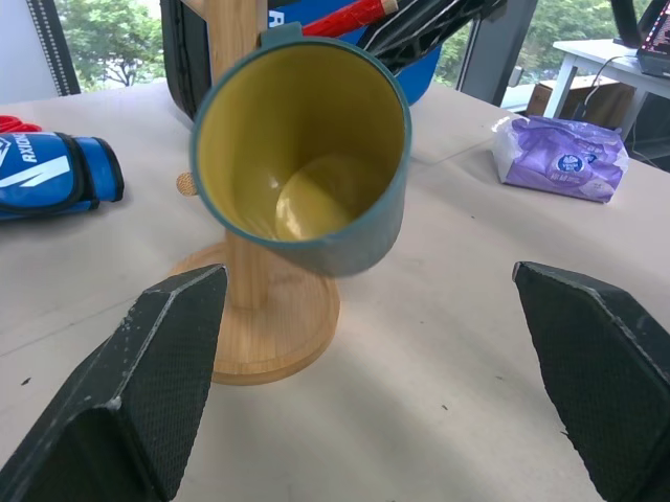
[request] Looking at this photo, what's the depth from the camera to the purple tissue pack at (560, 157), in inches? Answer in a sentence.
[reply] The purple tissue pack at (560, 157) lies at roughly 16.6 in from the camera.
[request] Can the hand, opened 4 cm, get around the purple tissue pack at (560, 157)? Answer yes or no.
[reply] no
